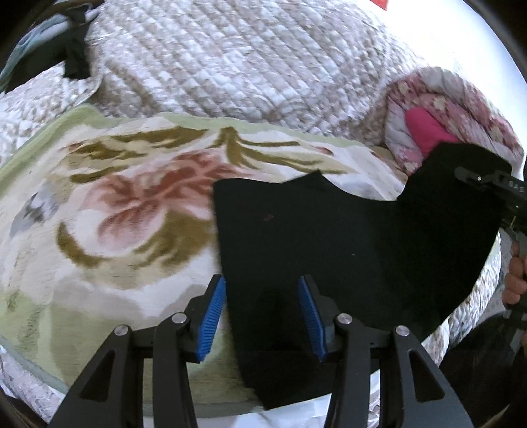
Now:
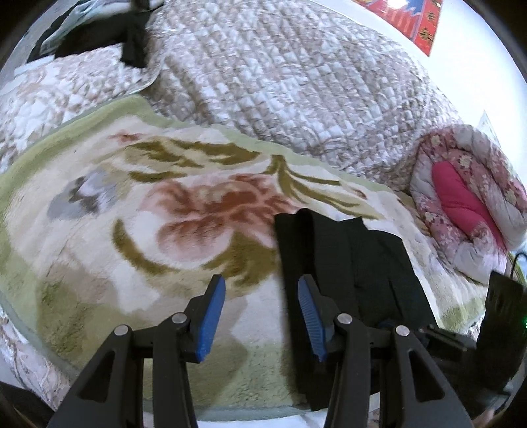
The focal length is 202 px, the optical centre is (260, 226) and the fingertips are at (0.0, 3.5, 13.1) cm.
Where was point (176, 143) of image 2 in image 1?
[117, 138]
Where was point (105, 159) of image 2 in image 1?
[52, 171]
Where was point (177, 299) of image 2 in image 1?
[107, 287]
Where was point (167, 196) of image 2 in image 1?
[108, 190]
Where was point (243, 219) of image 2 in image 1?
[177, 195]
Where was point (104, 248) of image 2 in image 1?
[49, 251]
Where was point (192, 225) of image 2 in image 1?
[130, 213]
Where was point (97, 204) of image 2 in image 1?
[41, 213]
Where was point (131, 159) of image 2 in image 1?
[74, 164]
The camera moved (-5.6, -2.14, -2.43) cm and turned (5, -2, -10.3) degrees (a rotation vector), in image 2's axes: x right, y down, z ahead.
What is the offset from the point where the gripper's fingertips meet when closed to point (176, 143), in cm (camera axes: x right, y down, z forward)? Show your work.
Match in image 1: (117, 138)
Lens distortion: too large to triangulate
Depth ~ 27.8 cm
Right of the camera ~ -13.2 cm
Down from the camera ~ -13.0 cm
From the fingertips = (right, down, depth) - fingertips = (-13.2, -13.0, 27.8) - (0.0, 3.5, 13.1) = (-13.2, -16.5, 14.7) cm
Between the fingers? no
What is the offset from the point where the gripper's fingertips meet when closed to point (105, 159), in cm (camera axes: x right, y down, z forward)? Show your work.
Match in image 1: (52, 171)
Lens distortion: too large to triangulate
Depth ~ 19.0 cm
Right of the camera ~ -19.6 cm
Down from the camera ~ -8.4 cm
From the fingertips = (right, down, depth) - fingertips = (-19.6, -8.4, 19.0) - (0.0, 3.5, 13.1) = (-19.6, -11.9, 5.9) cm
Between the fingers? no
